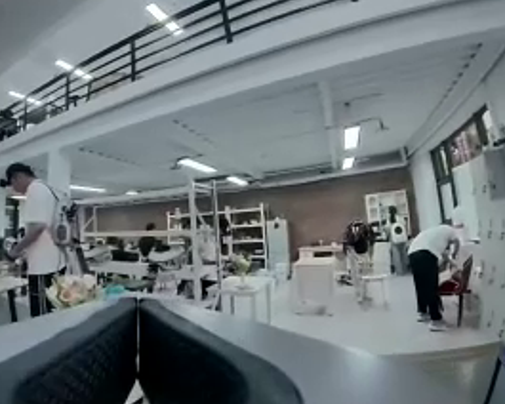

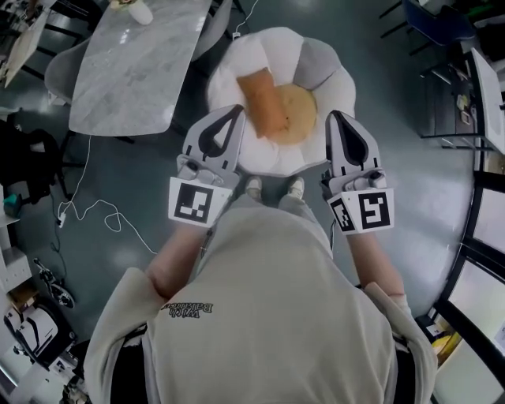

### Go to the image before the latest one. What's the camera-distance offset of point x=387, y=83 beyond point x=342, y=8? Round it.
Point x=387, y=83 sits 1.2 m further back.

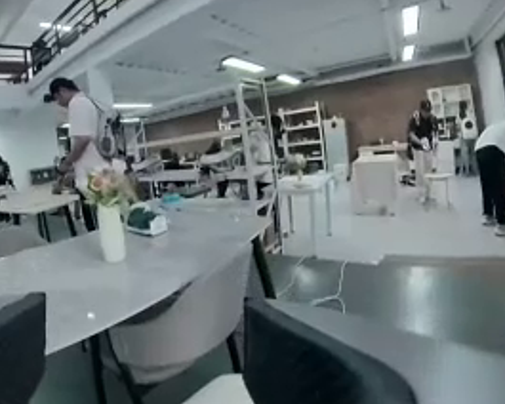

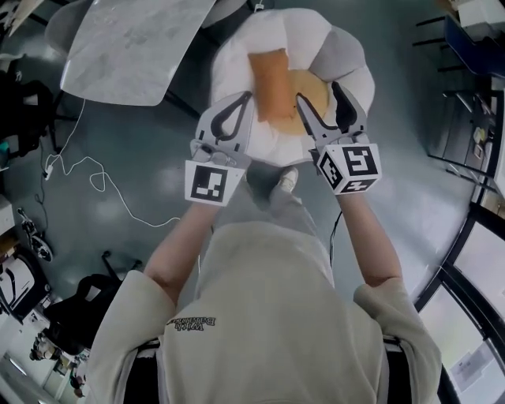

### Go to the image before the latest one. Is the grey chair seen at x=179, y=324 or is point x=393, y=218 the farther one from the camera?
Farther: point x=393, y=218

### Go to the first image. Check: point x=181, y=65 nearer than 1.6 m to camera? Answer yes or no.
No.

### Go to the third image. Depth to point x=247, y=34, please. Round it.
Depth: 3.7 m.

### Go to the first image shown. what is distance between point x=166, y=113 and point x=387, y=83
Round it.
I get 2.6 m.

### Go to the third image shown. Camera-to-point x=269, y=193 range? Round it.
That's 3.3 m.

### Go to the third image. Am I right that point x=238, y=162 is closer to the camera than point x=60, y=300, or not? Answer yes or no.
No.

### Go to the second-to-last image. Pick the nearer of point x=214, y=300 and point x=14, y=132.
The closer one is point x=214, y=300.

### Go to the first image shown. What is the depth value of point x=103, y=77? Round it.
It's roughly 3.2 m from the lens.

